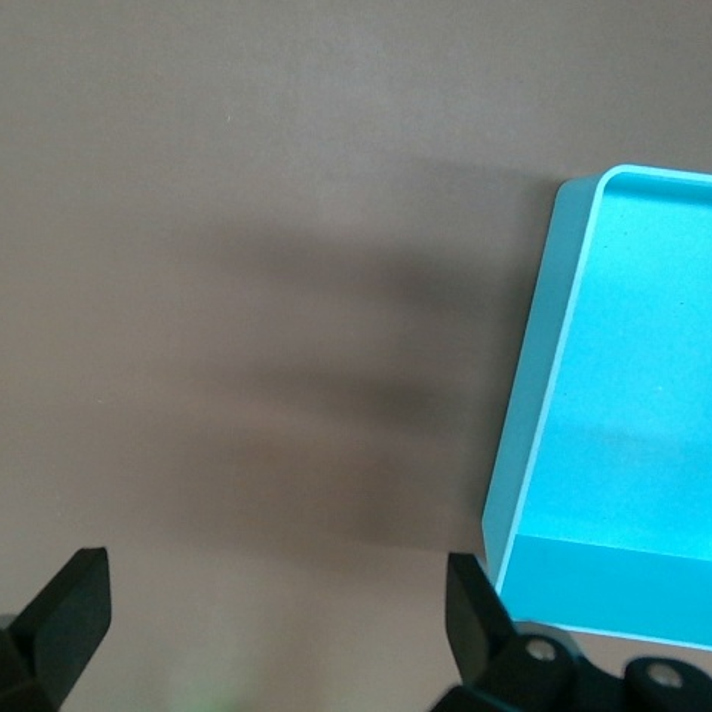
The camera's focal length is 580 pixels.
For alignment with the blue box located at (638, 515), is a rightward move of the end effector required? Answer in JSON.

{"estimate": true}

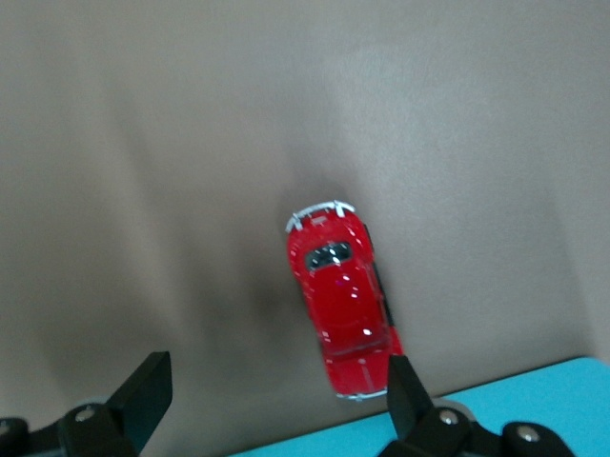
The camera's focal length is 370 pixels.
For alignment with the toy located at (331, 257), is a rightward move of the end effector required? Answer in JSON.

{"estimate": true}

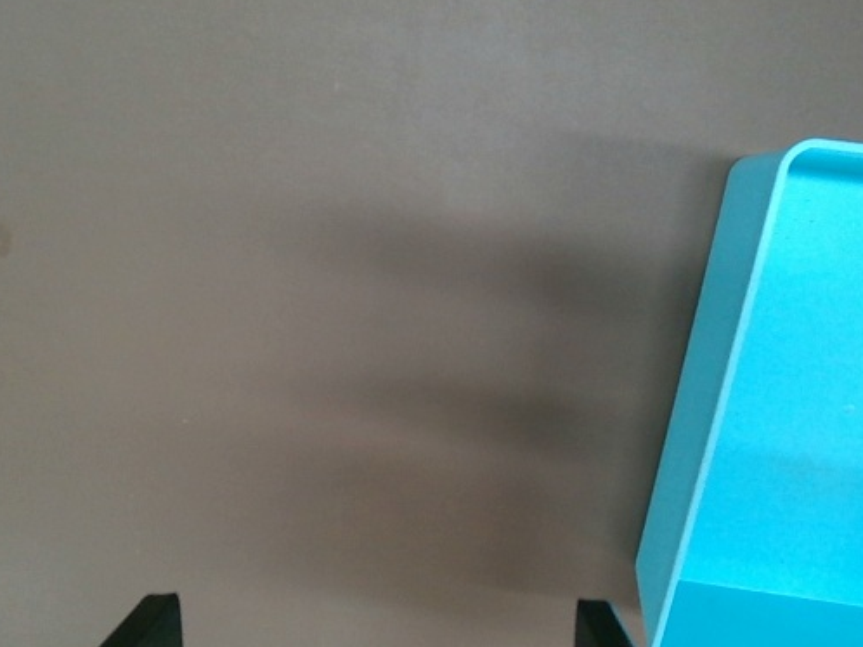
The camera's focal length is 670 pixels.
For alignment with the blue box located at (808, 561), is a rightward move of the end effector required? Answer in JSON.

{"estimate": true}

